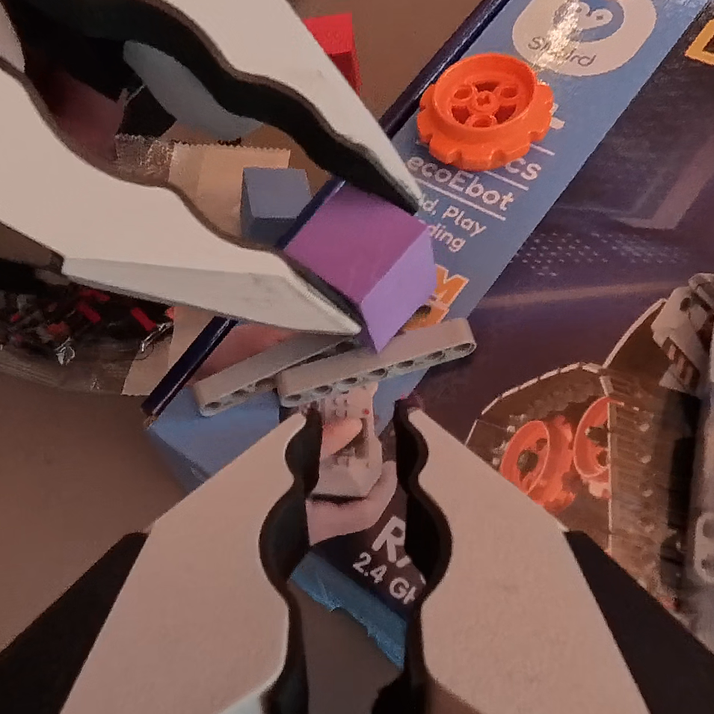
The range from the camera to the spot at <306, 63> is 140mm.
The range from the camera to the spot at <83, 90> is 179mm.
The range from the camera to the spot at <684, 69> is 209mm.
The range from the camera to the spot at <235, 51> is 136mm.
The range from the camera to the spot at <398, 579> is 142mm.
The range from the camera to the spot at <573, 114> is 207mm.
